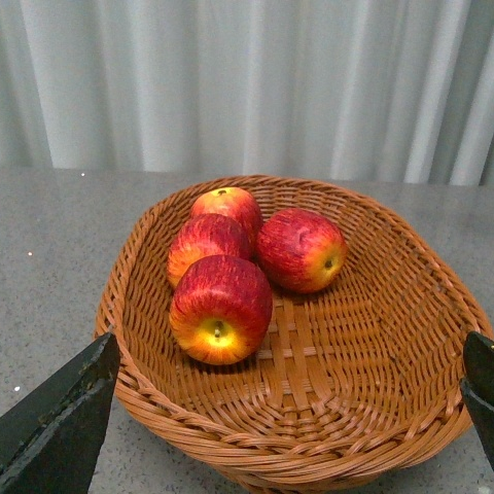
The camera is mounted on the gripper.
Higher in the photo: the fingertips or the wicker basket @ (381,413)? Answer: The fingertips.
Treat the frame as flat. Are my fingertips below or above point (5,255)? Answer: Below.
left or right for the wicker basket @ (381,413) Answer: right
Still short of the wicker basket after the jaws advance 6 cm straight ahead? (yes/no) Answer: Yes.
